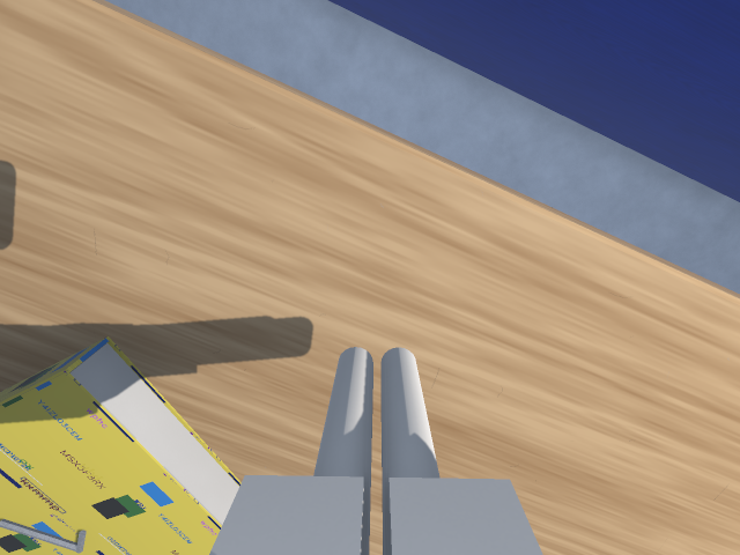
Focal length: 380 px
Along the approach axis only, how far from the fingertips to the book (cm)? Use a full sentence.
Only counting the approach direction, the book is forward of the fingertip plane by 3.2 cm.

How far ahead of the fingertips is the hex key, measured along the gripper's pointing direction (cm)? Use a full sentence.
The hex key lies ahead of the gripper tips, along the gripper axis, by 4.2 cm.

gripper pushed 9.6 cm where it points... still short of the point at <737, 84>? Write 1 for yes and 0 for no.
1

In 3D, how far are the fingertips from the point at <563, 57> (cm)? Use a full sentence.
The point at <563, 57> sits 38.7 cm from the gripper's fingertips.

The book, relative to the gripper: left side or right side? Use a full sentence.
With the gripper as reference, the book sits to the left.

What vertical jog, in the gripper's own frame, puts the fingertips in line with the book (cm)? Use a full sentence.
The up/down offset of the book from the tool axis, in the gripper's frame, is 6.7 cm down.

